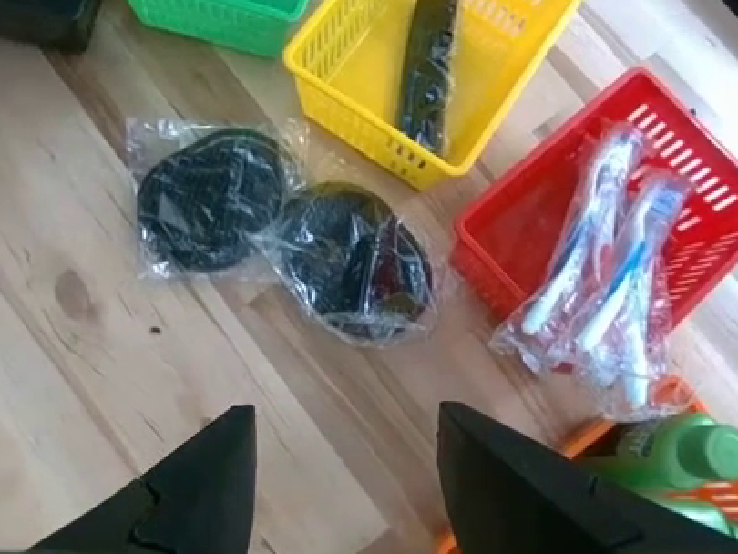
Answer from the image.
Q1. How far is the green basket near 245,22 from where the picture was taken, in cm? Round it. Just the number.
A1. 32

Q2. Where does the yellow basket near 347,48 lie vertically with respect to the gripper's line of approach, according to the wrist camera, in cm? Round it.
A2. up 9

Q3. Along the gripper's pointing direction, would the yellow basket near 347,48 lie beyond a 70 cm advance? Write 1 for yes and 0 for no.
A3. 0

Q4. To grab the red basket near 509,228, do I steer left or right?
A4. right

